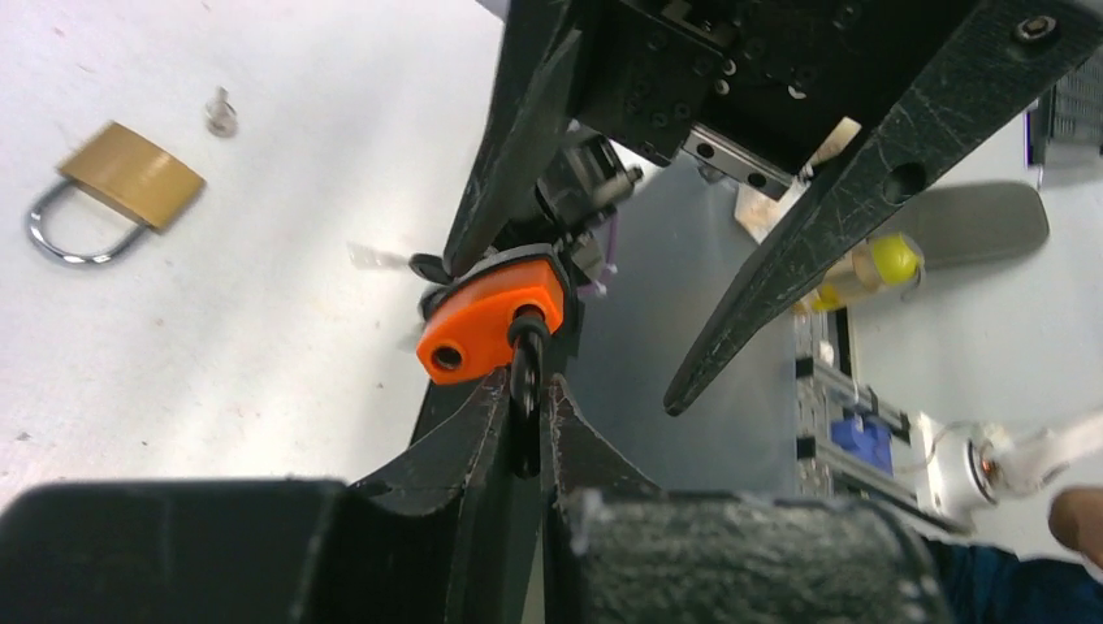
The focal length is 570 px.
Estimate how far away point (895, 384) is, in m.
2.240
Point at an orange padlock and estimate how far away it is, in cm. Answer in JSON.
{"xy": [515, 285], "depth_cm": 15.1}
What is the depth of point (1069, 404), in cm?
174.2
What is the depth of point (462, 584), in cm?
6.1
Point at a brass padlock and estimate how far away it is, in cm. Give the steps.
Pixel: (120, 168)
Opposite edges: (52, 256), (161, 148)
Size in the image = sqrt((161 - 52)^2 + (256 - 148)^2) = 153 px
Physical size: about 9.7 cm
Distance = focal length * physical size / size in the image = 570 * 9.7 / 153 = 36.1 cm
